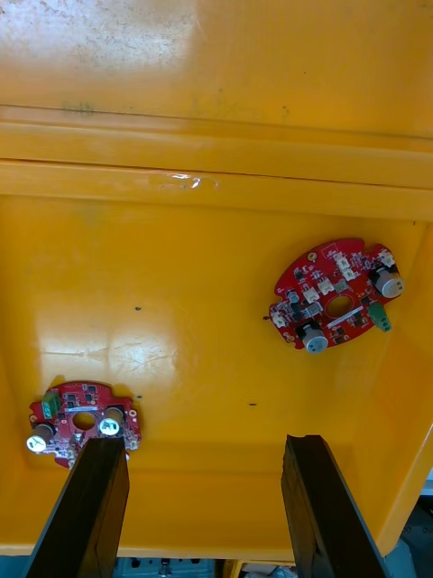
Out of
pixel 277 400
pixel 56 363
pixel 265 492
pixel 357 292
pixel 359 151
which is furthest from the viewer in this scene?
pixel 265 492

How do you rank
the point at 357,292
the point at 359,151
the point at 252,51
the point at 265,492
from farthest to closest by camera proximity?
the point at 265,492, the point at 357,292, the point at 252,51, the point at 359,151

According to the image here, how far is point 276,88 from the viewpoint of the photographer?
0.199m

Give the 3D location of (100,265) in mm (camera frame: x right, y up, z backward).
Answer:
(-73, 10, -243)

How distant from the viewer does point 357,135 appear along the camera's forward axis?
210mm

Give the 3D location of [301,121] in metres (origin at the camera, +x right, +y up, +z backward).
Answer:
(0.055, 0.093, -0.207)

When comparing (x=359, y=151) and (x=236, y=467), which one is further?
(x=236, y=467)

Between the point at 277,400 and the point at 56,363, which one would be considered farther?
the point at 277,400

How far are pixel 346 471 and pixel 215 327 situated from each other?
0.202 meters

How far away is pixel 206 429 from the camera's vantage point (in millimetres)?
313

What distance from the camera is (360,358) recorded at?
0.925ft

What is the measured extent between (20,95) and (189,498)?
1.106 feet

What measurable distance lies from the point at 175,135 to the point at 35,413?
257 mm

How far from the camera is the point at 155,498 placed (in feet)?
1.038

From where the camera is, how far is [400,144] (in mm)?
206

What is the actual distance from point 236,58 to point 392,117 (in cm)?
9.8

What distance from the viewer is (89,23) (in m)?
0.185

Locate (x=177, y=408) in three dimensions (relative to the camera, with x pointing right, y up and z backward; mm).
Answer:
(-26, -109, -301)

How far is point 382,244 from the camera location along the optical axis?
239 mm

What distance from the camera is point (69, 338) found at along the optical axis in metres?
0.269

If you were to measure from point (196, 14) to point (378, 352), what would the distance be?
0.856 ft

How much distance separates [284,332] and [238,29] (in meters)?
0.190

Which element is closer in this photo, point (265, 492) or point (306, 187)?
point (306, 187)
